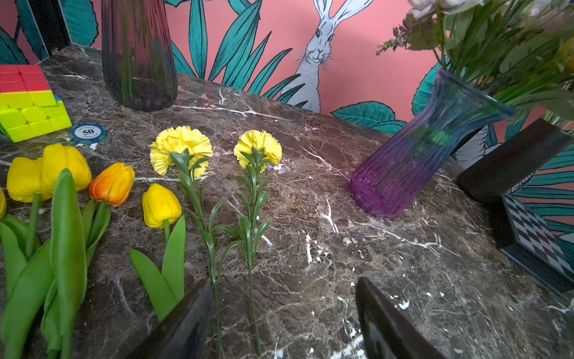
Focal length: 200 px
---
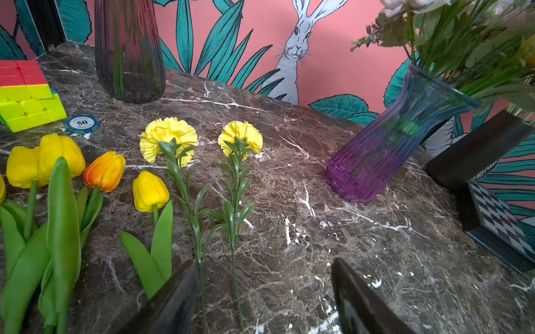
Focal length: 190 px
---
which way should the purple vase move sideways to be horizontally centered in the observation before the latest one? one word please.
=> left
